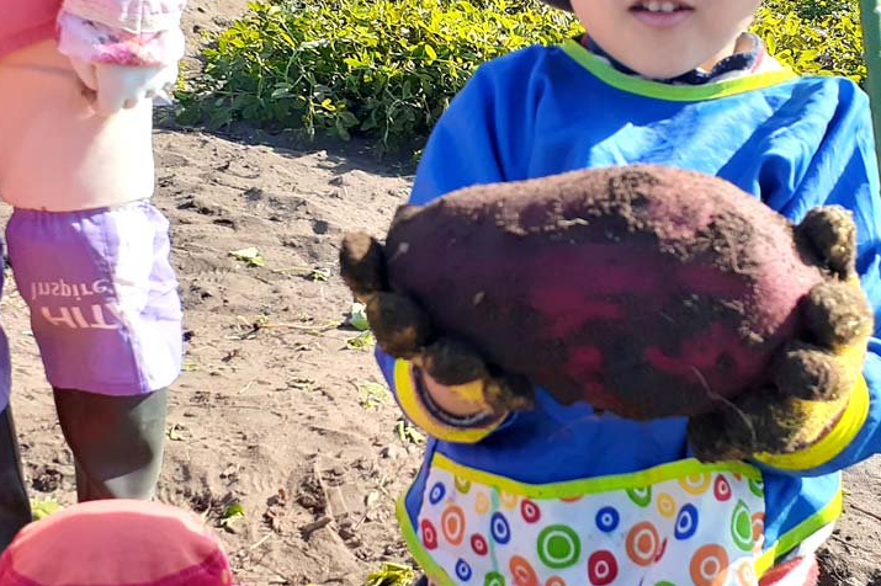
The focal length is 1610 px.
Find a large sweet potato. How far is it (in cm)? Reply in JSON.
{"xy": [617, 284], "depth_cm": 88.5}
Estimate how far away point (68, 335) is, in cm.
136.3
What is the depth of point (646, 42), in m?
1.04
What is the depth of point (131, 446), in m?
1.43
